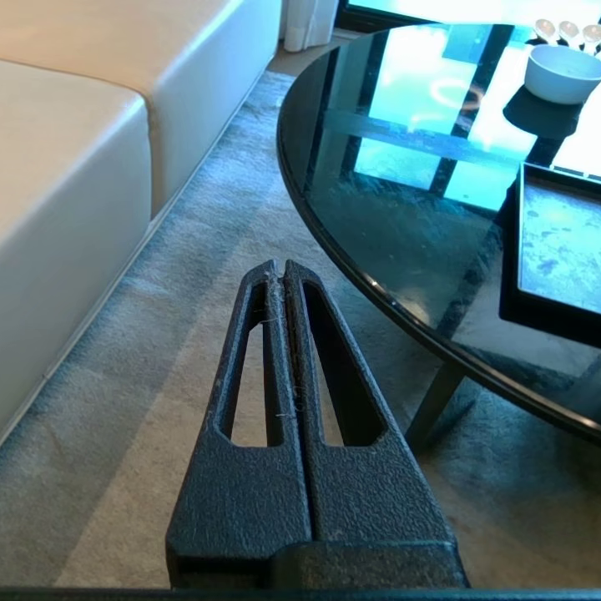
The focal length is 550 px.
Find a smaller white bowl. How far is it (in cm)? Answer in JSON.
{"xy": [565, 72], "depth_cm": 85.3}
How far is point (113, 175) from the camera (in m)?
0.784
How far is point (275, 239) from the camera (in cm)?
122.2
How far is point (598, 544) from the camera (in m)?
0.804
